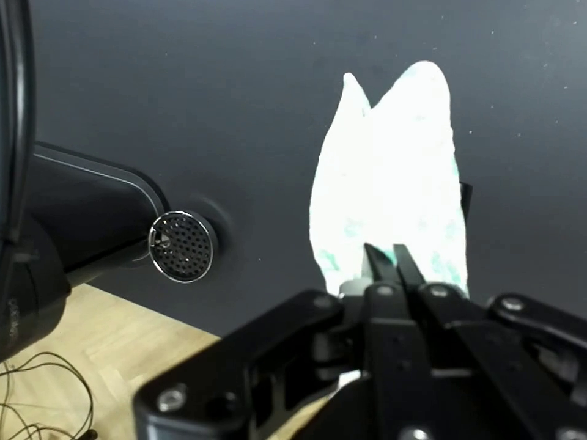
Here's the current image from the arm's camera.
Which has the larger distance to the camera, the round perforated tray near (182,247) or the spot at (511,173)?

round perforated tray near (182,247)

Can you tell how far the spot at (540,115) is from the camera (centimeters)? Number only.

43.0

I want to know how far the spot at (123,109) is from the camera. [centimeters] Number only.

57.3

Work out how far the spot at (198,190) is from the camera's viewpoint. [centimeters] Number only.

56.6

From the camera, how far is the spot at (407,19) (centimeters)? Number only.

44.8

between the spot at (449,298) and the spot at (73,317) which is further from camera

spot at (73,317)

